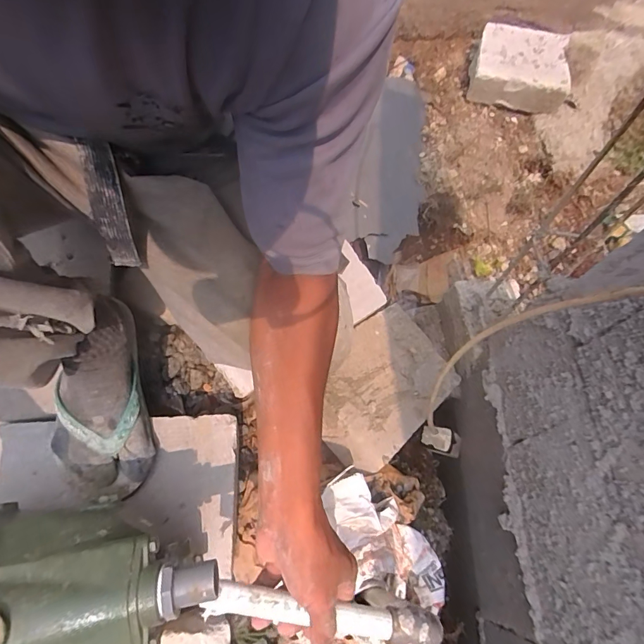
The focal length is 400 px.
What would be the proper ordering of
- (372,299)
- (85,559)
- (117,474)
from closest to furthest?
(85,559) < (117,474) < (372,299)

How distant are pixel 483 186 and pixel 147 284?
2.330 feet

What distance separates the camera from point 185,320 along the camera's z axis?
47.2 cm

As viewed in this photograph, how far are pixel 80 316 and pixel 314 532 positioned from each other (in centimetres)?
27.8

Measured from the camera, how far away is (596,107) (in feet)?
2.888

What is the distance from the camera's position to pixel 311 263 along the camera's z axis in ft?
1.165

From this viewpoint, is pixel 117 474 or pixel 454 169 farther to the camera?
pixel 454 169

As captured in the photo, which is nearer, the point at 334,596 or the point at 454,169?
the point at 334,596

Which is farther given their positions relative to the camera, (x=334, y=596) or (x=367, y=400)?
(x=367, y=400)

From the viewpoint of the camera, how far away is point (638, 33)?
904 mm

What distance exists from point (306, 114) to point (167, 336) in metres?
0.517

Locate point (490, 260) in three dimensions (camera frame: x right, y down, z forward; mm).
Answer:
(377, -138, 884)

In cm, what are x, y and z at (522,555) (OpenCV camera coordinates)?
(26.7, 31.0, 52.6)

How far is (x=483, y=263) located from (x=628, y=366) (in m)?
0.551

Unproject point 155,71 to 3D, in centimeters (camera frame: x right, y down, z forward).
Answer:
(-8.9, -13.3, 21.1)

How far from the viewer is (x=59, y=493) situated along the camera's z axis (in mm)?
458

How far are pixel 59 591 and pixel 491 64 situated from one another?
1.071m

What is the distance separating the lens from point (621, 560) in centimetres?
37.1

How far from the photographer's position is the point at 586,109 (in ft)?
2.869

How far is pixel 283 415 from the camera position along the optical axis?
352 mm

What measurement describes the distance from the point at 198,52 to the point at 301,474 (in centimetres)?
30.3

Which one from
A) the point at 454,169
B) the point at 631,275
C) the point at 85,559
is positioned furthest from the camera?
the point at 454,169

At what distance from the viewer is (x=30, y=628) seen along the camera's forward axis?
27.1 centimetres
